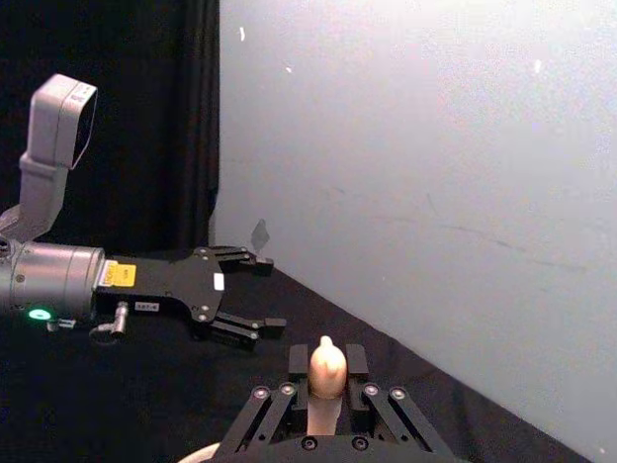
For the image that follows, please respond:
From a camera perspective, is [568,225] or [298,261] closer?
[568,225]

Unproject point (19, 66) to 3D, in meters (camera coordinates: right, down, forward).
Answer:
(-0.535, -0.305, 0.715)

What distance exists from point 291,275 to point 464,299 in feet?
1.147

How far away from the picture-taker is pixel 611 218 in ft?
1.137

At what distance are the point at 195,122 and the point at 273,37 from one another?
0.271 metres

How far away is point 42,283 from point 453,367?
1.458 feet

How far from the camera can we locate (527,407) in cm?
41.4

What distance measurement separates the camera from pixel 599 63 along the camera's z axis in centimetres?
34.6

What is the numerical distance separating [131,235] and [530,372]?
32.28 inches

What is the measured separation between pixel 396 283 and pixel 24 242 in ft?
1.400

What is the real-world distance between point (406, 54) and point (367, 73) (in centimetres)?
7.0

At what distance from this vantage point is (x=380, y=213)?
0.558 metres

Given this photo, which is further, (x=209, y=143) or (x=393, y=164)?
(x=209, y=143)

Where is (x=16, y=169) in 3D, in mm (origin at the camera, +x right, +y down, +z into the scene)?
(-567, -120, 749)

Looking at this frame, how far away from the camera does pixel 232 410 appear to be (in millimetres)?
374

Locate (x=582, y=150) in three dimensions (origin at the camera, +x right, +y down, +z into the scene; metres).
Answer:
(0.256, -0.075, 0.361)

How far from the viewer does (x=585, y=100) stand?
35.6 centimetres

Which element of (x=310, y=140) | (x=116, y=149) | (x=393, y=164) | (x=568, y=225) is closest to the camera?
(x=568, y=225)

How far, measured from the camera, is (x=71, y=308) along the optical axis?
0.285 metres

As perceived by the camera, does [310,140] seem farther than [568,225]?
Yes

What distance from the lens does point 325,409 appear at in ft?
0.496

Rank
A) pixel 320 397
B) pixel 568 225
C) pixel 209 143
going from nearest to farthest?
pixel 320 397 → pixel 568 225 → pixel 209 143

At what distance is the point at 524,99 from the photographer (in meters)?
0.396
